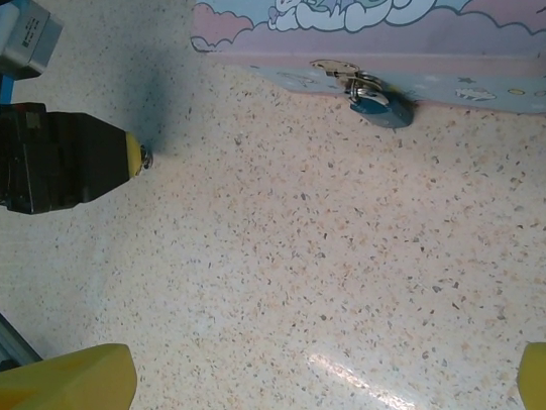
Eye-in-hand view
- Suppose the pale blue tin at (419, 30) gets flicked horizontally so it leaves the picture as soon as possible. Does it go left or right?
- right
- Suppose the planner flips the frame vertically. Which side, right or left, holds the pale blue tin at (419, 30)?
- right
